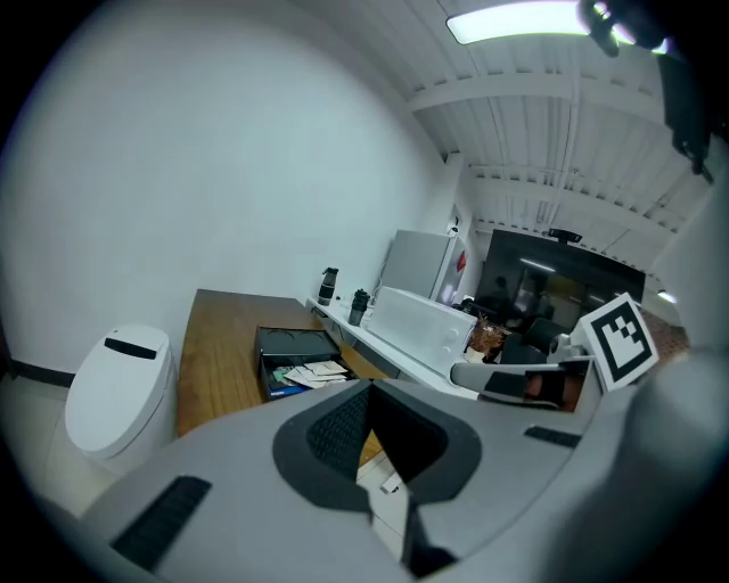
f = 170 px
Estimate depth: the surface at (481, 378). Give it in centimetres. Roughly is fine. Write numbers in words.
=> thirteen centimetres
Kindly provide the distance between the box @ (288, 343) and the surface at (415, 170). Give it in centimetres. Roughly is fine. Write numbers in words.
=> one hundred eighty-four centimetres
Quick one: the surface at (219, 221) or the box @ (288, 343), which is farther out from the camera?
=> the surface at (219, 221)
Looking at this photo, is the surface at (415, 170) farther from the camera than the surface at (252, 181)? (Y/N)
=> Y
Using depth, how far is the surface at (334, 222) from the surface at (382, 156), in centimetres? Roughly is fine. Write numbers in words.
=> seventy-one centimetres
